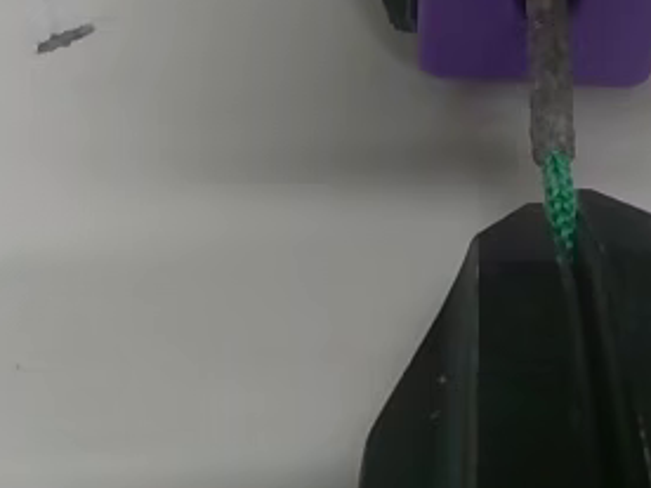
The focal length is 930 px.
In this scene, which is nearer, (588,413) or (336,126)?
(588,413)

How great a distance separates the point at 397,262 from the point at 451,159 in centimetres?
1.5

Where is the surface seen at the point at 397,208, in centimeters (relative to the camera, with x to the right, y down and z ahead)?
(0.8, -0.4, 10.9)

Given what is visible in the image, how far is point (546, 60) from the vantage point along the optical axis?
9.7 cm

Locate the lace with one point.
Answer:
(553,111)

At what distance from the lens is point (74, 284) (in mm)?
111

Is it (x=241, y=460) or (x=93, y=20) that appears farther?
(x=93, y=20)

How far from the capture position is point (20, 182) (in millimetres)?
118

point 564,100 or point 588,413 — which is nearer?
point 588,413

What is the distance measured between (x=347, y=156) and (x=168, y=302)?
26mm

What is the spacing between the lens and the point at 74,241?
114 millimetres

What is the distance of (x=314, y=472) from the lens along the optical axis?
9.9cm

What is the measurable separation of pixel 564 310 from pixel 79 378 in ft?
0.19

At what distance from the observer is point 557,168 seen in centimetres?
9.2

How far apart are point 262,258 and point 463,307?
40 millimetres

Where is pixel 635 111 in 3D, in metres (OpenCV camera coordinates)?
(0.038, -0.016, 0.110)

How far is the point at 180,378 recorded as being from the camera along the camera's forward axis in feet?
0.35

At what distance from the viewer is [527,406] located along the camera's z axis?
2.48 inches
